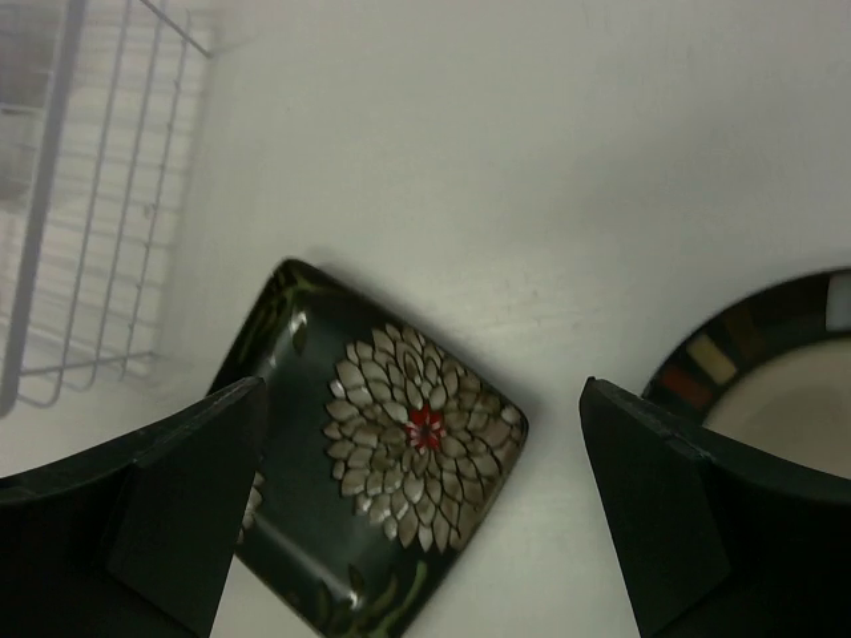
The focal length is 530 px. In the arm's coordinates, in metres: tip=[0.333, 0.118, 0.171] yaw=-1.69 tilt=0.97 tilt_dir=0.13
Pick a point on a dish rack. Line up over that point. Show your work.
Dish rack: at (101, 76)
Where the gripper would land: (523, 371)
Error right in the picture ≈ -0.343 m
Error up in the picture ≈ 0.245 m
Picture right, in the arm's axes = (cos(yaw), sin(yaw)) = (cos(-1.69), sin(-1.69)) = (-0.119, -0.993)
Picture up, in the arm's axes = (-sin(yaw), cos(yaw)) = (0.993, -0.119)
Move = error right × picture right + error up × picture up = -0.343 × (-0.119, -0.993) + 0.245 × (0.993, -0.119) = (0.284, 0.311) m
New position = tip + move = (0.333, 0.118) + (0.284, 0.311) = (0.617, 0.429) m
Distance to move = √(0.284² + 0.311²) = 0.421 m
Lined up before moving (within 0.02 m)? 0.421 ≥ 0.02, so no
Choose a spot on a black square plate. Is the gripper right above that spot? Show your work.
Black square plate: at (391, 451)
Where the gripper would land: (523, 371)
Error right in the picture ≈ -0.080 m
Error up in the picture ≈ -0.049 m
Picture right, in the arm's axes = (cos(yaw), sin(yaw)) = (cos(-1.69), sin(-1.69)) = (-0.119, -0.993)
Picture up, in the arm's axes = (-sin(yaw), cos(yaw)) = (0.993, -0.119)
Move = error right × picture right + error up × picture up = -0.080 × (-0.119, -0.993) + (-0.049) × (0.993, -0.119) = (-0.039, 0.085) m
New position = tip + move = (0.333, 0.118) + (-0.039, 0.085) = (0.294, 0.203) m
Distance to move = √((-0.039)² + 0.085²) = 0.094 m
Lined up (within 0.02 m)? 0.094 ≥ 0.02, so no
